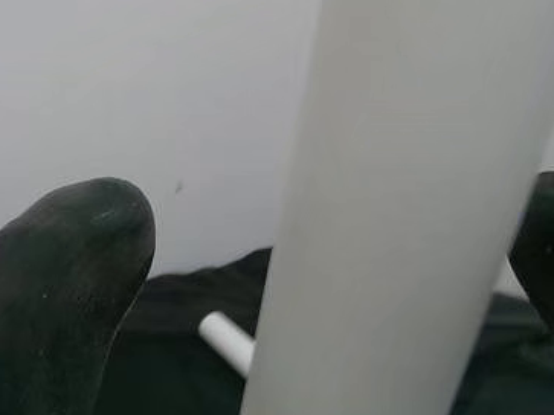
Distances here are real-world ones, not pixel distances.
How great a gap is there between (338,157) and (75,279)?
3.4cm

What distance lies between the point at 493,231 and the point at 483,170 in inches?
0.46

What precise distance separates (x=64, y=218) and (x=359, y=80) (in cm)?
4.1

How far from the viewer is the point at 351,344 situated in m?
0.08

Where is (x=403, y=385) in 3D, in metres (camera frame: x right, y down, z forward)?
(0.016, 0.023, 0.082)

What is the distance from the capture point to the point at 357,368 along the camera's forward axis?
81 millimetres

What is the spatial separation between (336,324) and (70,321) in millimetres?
32

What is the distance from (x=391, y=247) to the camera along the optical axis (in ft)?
0.24

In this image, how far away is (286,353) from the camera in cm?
8.5

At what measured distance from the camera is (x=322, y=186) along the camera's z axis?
0.250 ft

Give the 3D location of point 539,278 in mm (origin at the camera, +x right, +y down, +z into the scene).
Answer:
(39, 10, 92)

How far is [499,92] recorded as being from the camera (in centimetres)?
6.5

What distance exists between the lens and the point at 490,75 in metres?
0.07

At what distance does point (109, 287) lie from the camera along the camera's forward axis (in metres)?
0.08

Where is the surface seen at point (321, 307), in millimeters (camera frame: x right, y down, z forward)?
(6, 13, 80)

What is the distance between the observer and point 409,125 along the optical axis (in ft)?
0.22

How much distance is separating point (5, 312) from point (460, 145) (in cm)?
5.0
